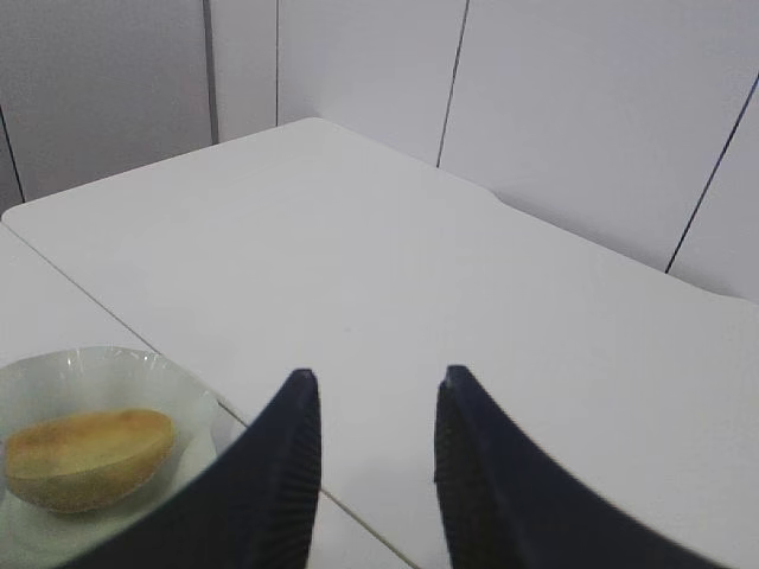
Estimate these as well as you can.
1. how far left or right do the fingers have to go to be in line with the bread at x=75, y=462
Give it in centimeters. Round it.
21 centimeters to the left
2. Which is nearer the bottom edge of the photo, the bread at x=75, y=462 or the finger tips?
the bread at x=75, y=462
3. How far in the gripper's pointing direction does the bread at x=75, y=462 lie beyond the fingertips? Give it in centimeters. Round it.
22 centimeters
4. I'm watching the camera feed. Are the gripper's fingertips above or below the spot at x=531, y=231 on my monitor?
below
